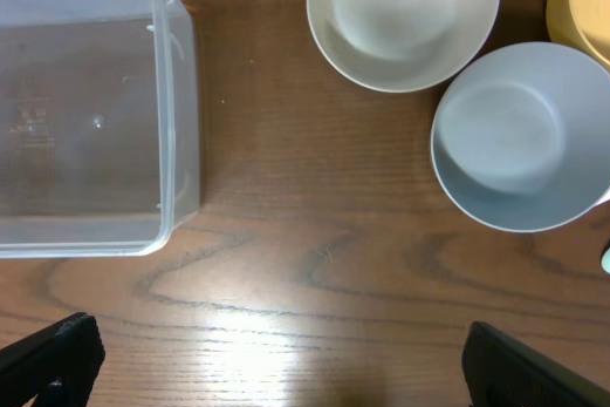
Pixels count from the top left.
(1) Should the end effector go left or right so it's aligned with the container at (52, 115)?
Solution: It's left for the container at (52, 115).
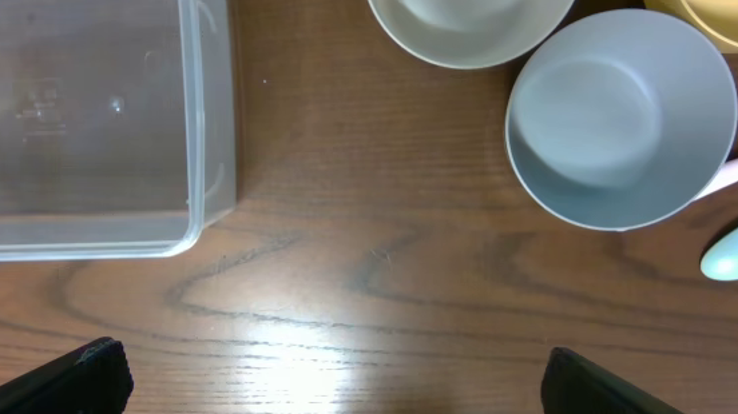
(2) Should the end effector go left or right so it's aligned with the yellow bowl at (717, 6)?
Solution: It's right for the yellow bowl at (717, 6).
